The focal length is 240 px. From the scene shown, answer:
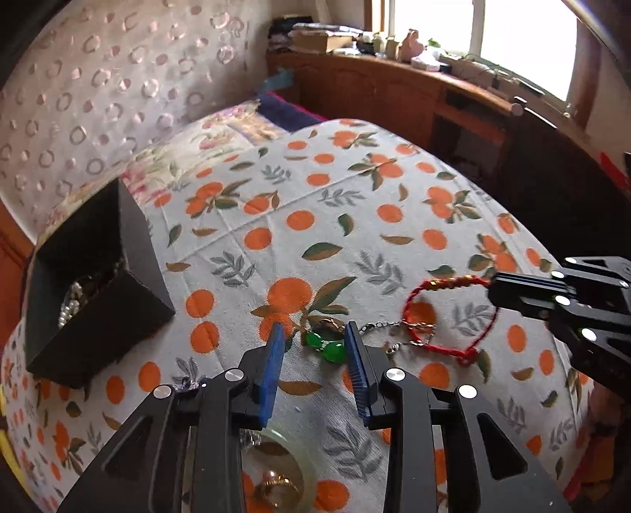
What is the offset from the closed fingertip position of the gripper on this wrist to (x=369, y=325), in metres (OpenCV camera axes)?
(0.032, -0.001, 0.006)

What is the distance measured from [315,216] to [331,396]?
12.9cm

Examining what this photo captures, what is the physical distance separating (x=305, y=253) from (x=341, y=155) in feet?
0.434

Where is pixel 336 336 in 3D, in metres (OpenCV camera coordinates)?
(0.012, 0.039, 0.134)

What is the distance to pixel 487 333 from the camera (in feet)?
0.419

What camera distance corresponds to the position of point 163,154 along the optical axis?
32.31 inches

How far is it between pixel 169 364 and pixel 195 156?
88.6 cm

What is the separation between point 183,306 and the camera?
0.145 meters

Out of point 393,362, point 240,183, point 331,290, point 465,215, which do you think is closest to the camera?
point 393,362

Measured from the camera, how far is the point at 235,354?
129mm

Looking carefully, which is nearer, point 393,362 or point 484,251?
point 393,362

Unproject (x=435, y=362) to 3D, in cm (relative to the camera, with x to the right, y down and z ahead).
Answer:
(7.0, 5.5, 12.2)

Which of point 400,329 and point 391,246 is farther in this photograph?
point 391,246

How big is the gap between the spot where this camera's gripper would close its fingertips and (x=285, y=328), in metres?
0.018

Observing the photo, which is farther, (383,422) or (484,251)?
(484,251)

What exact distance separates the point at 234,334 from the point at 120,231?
0.094 m

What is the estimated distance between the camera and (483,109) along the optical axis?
0.669m

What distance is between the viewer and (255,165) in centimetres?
22.8

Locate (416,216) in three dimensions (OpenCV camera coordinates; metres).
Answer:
(0.083, -0.042, 0.184)

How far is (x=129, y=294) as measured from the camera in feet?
0.334

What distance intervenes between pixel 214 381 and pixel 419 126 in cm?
132.2

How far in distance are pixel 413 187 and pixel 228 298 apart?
0.184 metres

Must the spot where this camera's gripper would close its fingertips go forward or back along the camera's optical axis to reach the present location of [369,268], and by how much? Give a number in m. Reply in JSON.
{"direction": "forward", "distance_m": 0.027}

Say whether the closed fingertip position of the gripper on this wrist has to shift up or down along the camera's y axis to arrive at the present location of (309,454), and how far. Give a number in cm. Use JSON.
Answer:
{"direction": "down", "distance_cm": 6.1}

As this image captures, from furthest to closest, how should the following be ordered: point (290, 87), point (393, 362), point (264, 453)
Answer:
point (290, 87)
point (393, 362)
point (264, 453)

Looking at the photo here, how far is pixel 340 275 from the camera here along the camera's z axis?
15.6 centimetres

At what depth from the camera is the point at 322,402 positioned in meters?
0.114
